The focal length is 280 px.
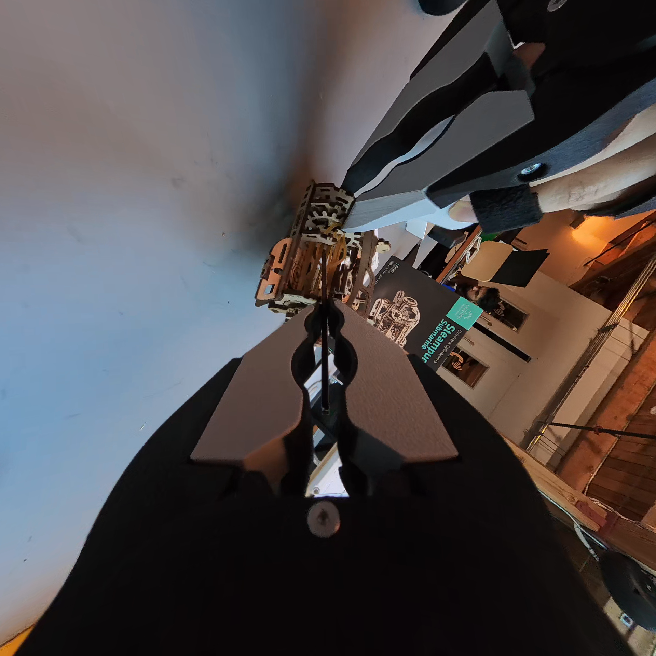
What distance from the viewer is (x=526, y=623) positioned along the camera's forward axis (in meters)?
0.039

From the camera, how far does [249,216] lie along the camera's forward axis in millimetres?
174

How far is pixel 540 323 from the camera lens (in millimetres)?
4531

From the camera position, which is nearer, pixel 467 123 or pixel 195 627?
pixel 195 627

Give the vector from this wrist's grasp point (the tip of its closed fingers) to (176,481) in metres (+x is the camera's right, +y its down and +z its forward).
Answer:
(-0.031, 0.046, -0.093)

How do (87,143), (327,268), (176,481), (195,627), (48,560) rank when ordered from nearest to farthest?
(195,627) → (176,481) → (87,143) → (327,268) → (48,560)

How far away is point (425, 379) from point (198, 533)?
6.8cm

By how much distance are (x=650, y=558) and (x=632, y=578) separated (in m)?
0.186

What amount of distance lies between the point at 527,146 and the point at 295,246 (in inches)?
4.25

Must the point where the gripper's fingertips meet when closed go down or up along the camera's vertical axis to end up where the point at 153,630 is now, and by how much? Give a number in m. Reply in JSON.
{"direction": "down", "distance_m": 0.056}

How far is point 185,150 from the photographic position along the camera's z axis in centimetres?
12.2

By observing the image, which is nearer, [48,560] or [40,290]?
[40,290]

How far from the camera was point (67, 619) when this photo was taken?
0.139 feet

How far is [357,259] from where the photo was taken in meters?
0.181

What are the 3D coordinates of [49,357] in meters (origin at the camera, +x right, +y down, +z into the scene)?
(-0.132, 0.014, 0.130)

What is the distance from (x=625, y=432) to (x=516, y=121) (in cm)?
419.2

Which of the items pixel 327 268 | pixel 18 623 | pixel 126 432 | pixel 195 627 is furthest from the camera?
pixel 18 623

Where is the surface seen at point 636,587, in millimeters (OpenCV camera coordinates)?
(2111, 1778, 1886)

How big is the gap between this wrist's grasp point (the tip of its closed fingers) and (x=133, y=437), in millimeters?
194

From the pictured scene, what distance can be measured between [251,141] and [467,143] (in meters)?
0.105

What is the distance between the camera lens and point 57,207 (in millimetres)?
100

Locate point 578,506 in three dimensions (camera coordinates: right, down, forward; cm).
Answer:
(210.9, 150.1, 231.3)

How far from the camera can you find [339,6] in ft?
0.449

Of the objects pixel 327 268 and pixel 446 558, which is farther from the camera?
pixel 327 268

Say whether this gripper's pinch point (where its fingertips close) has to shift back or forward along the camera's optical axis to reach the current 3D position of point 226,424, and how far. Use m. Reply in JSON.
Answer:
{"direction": "back", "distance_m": 0.081}

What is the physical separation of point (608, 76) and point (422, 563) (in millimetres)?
133

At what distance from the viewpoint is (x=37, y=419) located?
0.145 meters
